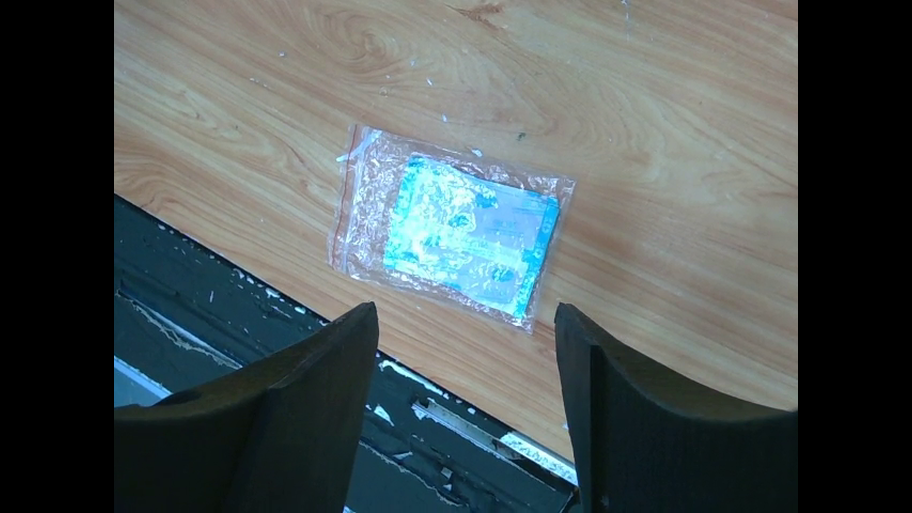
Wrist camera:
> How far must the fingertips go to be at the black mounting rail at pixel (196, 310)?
265 millimeters
